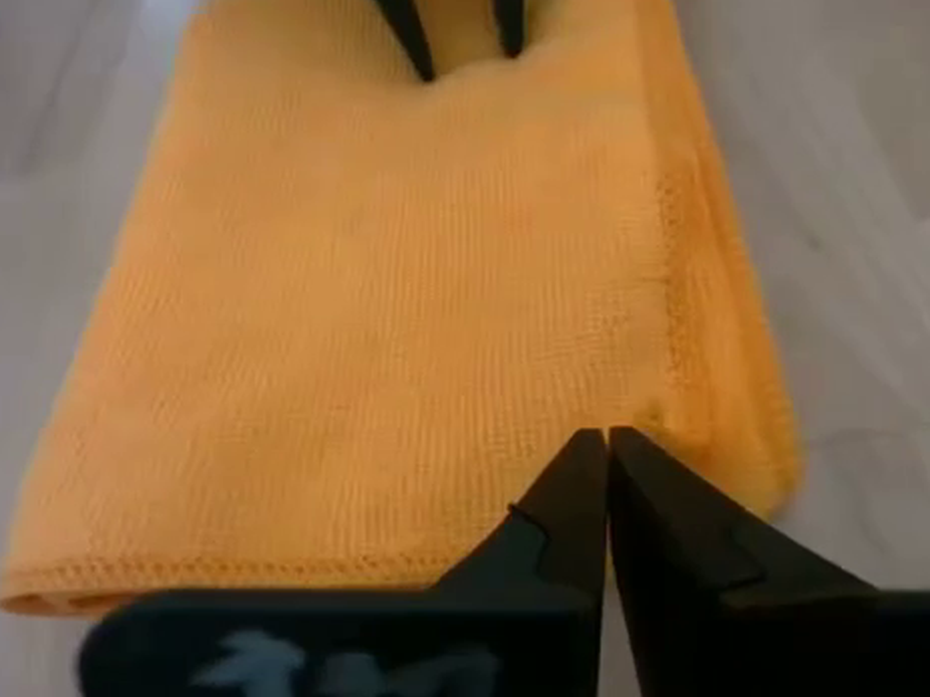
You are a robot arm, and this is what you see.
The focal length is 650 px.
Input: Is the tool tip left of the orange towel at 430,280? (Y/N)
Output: N.
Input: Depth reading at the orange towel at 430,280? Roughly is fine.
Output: 15 centimetres.
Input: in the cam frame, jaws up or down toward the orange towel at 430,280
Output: Up.
